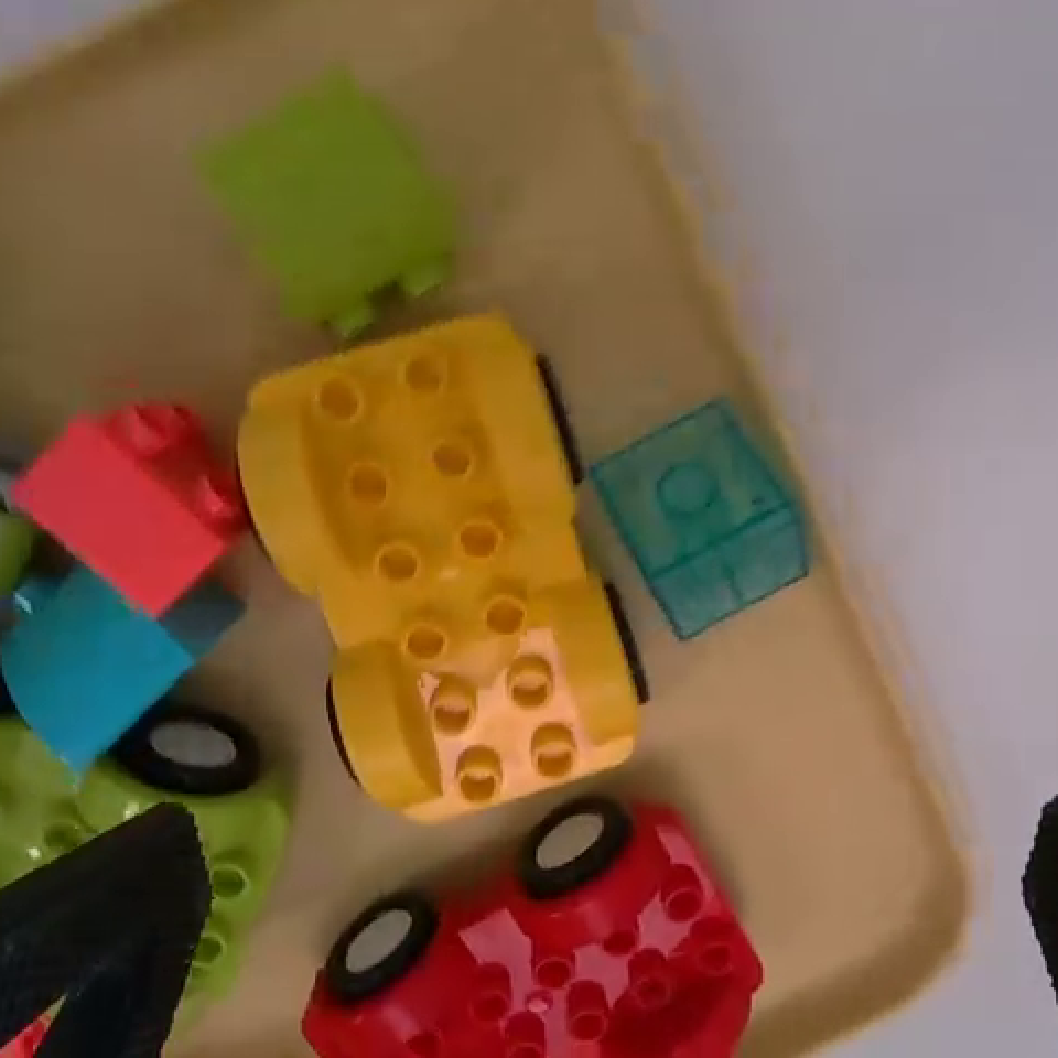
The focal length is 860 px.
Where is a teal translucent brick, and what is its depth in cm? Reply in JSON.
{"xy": [706, 514], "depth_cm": 18.3}
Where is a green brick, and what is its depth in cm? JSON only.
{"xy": [336, 195], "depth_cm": 15.4}
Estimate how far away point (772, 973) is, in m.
0.22
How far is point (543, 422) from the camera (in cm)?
15.3
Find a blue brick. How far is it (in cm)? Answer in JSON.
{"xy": [102, 664], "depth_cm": 15.2}
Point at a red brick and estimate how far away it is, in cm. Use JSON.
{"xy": [124, 501], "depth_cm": 14.7}
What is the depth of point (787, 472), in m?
0.20
